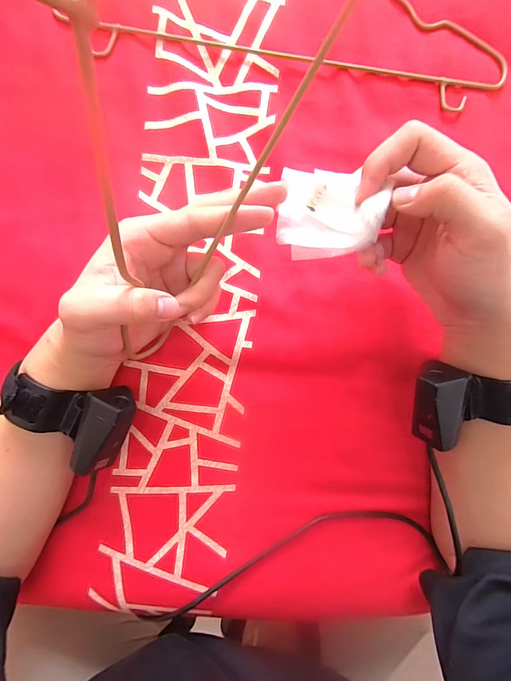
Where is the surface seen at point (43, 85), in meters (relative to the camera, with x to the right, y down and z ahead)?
(-0.182, -0.218, 0.288)

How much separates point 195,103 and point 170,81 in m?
0.030

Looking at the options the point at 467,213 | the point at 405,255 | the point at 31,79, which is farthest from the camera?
the point at 31,79

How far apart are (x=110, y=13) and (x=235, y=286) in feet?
0.823

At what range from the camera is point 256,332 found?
0.299 m

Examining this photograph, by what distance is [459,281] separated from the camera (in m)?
0.203

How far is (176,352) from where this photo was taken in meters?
0.301

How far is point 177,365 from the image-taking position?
30.2cm

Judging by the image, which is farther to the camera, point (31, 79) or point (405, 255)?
point (31, 79)

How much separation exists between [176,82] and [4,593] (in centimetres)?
44.2

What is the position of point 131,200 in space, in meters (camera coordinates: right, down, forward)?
(-0.107, -0.121, 0.291)

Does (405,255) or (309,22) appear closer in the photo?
(405,255)

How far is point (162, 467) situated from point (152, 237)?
8.18 inches

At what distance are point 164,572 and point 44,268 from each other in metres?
0.293

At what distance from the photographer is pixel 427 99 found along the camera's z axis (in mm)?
298

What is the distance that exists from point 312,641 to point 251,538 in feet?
0.915

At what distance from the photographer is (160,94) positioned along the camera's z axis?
292 millimetres

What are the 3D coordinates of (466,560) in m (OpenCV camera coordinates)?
(0.187, 0.195, 0.298)

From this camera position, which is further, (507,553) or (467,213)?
(507,553)

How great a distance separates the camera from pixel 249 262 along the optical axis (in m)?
0.299

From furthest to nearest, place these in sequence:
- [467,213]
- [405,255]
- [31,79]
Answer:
[31,79]
[405,255]
[467,213]

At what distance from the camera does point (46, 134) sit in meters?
0.290

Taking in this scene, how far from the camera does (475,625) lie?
9.68 inches
